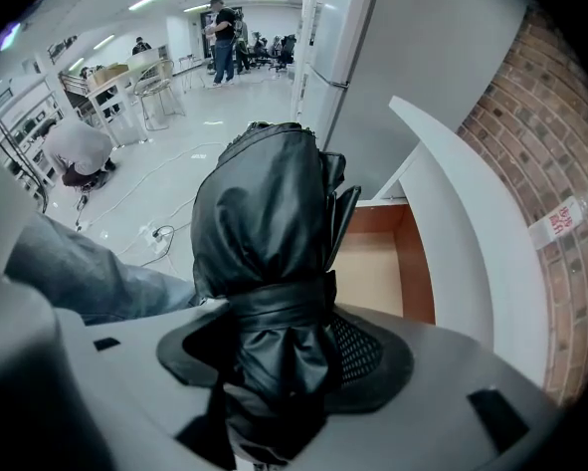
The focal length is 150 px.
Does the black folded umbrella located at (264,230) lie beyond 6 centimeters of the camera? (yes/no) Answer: yes
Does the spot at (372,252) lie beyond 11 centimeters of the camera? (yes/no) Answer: yes
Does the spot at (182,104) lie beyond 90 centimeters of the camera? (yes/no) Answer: yes
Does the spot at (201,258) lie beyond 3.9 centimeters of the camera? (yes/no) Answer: yes
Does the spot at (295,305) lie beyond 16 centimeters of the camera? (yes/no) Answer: no
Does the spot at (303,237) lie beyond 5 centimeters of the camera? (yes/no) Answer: yes
